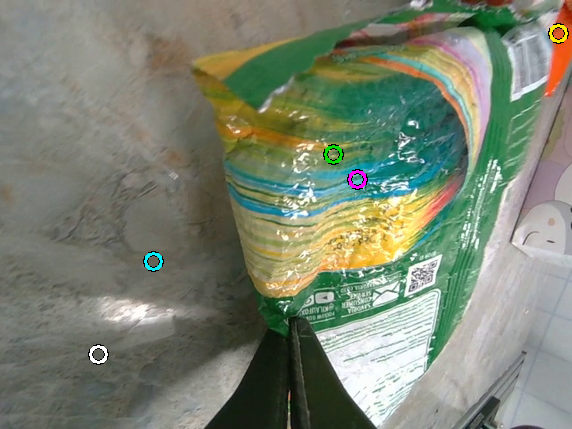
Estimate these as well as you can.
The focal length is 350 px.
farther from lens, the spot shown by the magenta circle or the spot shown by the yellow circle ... spot shown by the yellow circle
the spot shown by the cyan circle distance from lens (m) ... 0.072
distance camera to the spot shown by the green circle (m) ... 0.064
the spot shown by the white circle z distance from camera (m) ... 0.069
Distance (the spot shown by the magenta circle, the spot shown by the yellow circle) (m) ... 0.165
